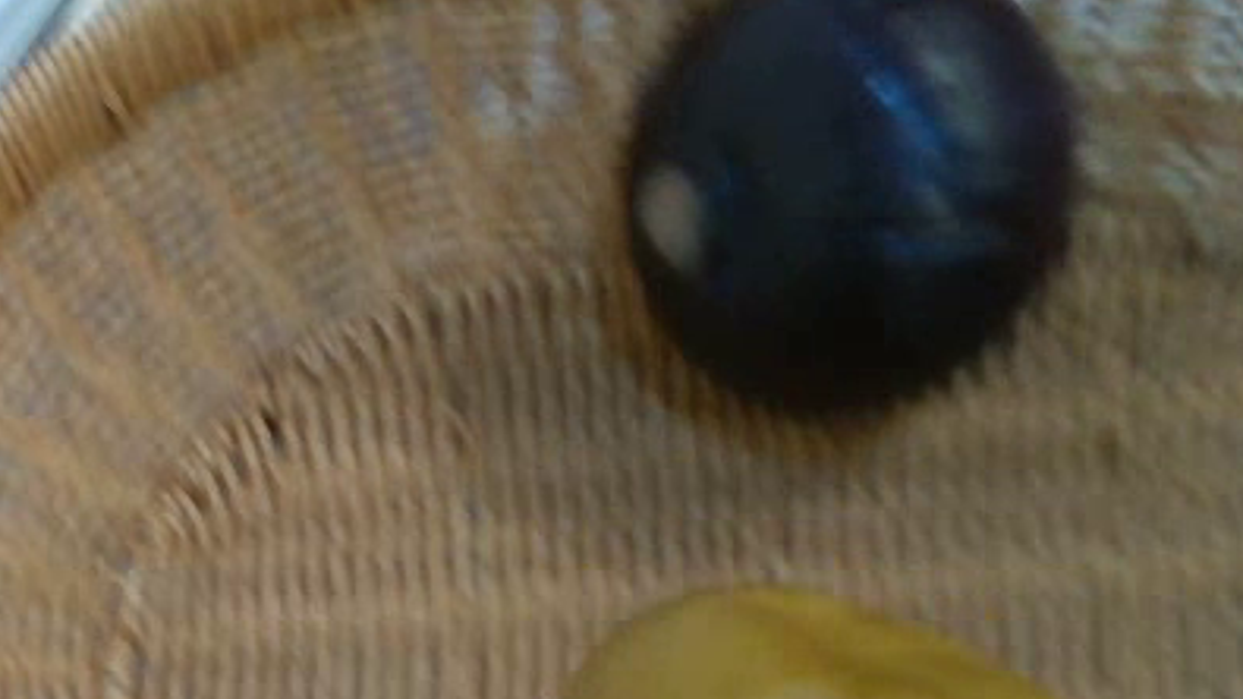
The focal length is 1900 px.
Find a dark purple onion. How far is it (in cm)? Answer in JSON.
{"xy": [854, 171], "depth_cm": 31.5}
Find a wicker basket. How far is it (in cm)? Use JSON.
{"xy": [55, 656], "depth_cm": 38.3}
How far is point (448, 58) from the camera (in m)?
0.380
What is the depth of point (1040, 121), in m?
0.315
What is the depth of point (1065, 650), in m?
0.348
